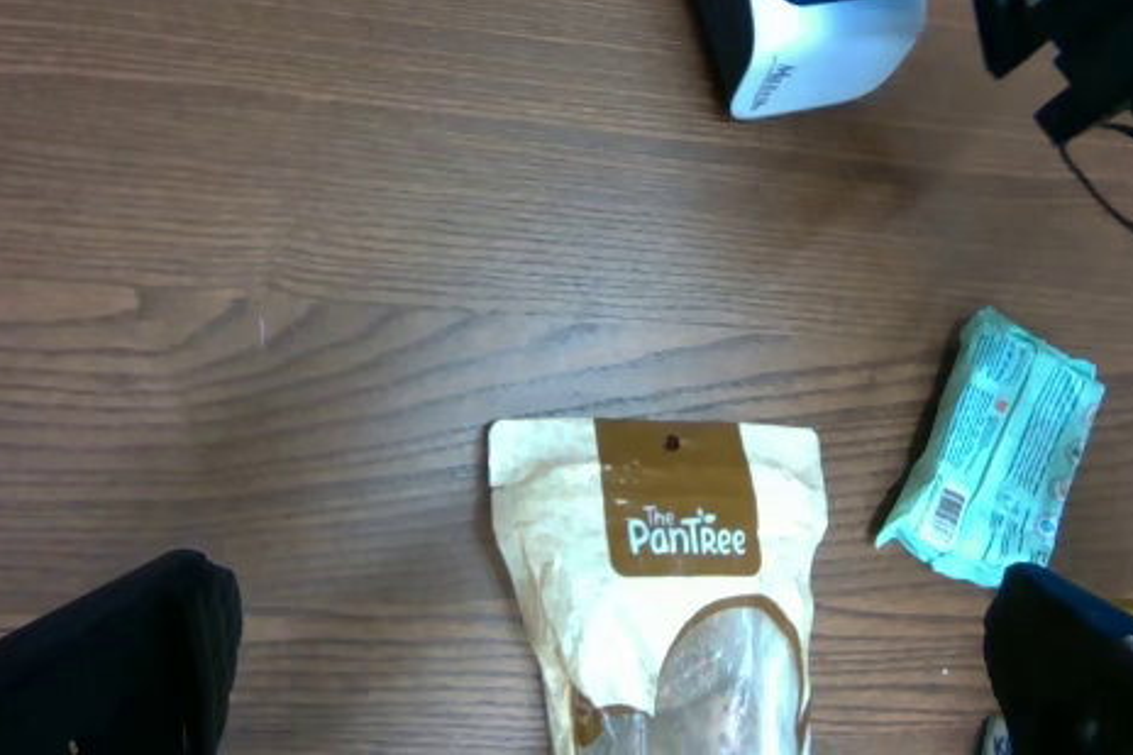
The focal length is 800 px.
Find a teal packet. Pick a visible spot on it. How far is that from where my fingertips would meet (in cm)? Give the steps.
Where the fingertips would meet: pixel (598, 598), depth ≈ 9.5 cm
Teal packet: pixel (975, 519), depth ≈ 35.8 cm
Forward = object depth − fingertip depth = 35.8 − 9.5 = 26.3 cm
Right of the fingertips ≈ 16.9 cm
Down from the fingertips ≈ 5.8 cm
Total distance = √(forward² + right² + down²) = √(26.3² + 16.9² + 5.8²) = 31.8 cm
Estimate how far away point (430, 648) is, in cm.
31.6
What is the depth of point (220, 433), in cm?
31.2
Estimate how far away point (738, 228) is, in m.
0.382
